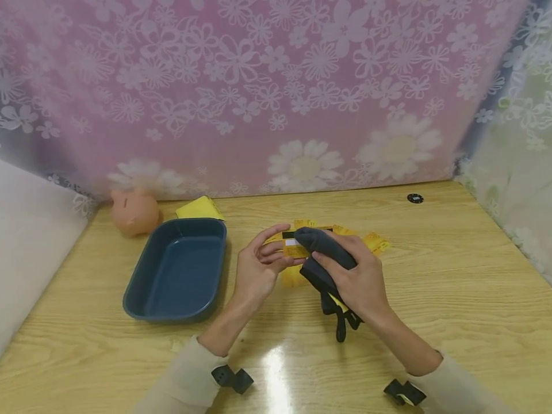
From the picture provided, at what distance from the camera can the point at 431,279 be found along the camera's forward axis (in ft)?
1.769

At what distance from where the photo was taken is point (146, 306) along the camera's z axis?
0.532 meters

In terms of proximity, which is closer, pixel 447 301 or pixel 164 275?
pixel 447 301

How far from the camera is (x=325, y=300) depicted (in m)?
0.406

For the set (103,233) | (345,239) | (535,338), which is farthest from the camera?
(103,233)

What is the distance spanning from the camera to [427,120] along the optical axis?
0.599 meters

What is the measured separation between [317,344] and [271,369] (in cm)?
8.6

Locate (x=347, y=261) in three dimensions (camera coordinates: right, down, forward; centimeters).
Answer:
(10.1, 8.5, 39.2)

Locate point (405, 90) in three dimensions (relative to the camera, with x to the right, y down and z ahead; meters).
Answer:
(0.258, -0.259, 0.554)

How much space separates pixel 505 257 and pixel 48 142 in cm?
99.2

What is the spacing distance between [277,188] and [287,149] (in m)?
0.134

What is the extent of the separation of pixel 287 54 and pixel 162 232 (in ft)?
1.539

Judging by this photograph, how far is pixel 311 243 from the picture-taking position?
413mm

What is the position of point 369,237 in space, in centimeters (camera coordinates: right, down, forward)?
(20.9, 7.6, 62.1)

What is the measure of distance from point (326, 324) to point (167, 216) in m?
0.487

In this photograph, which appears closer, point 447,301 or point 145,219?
point 447,301

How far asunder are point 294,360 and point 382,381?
135mm

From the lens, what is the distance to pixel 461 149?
2.264ft

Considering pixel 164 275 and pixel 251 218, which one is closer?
pixel 164 275

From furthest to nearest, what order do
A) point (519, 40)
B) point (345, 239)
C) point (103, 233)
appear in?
point (103, 233) > point (519, 40) > point (345, 239)

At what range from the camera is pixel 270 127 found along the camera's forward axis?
1.949 feet

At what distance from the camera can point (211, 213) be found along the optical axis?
0.710m

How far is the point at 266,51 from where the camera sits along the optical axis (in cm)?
47.8
